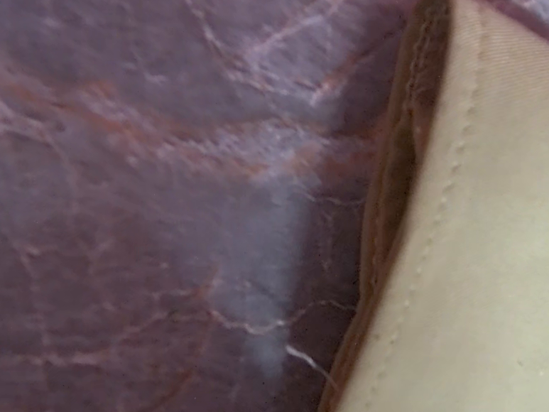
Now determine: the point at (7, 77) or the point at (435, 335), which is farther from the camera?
The point at (435, 335) is the more distant one.

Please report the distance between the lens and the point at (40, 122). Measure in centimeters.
Close to 7.5 cm.

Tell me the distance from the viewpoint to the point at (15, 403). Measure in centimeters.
About 7.7 cm.

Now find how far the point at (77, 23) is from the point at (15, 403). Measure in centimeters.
It comes to 5.6 cm.

